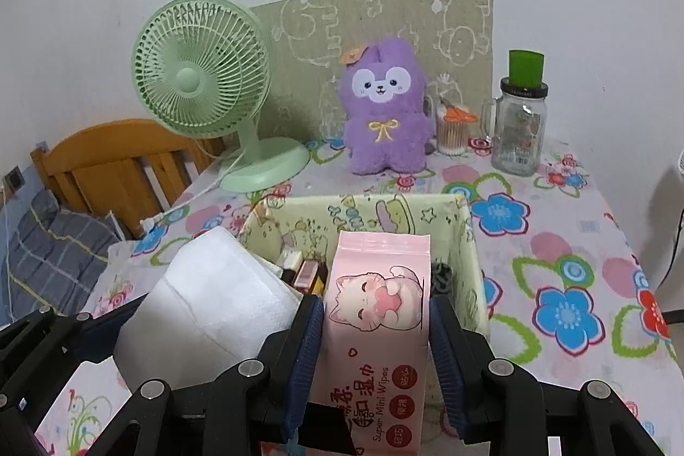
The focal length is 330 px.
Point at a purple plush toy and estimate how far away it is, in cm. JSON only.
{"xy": [382, 90], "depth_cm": 47.5}
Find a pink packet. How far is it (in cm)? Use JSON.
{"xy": [370, 373], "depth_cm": 10.8}
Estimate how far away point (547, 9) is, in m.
0.426
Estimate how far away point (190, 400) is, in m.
0.066
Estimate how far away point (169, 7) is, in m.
0.302
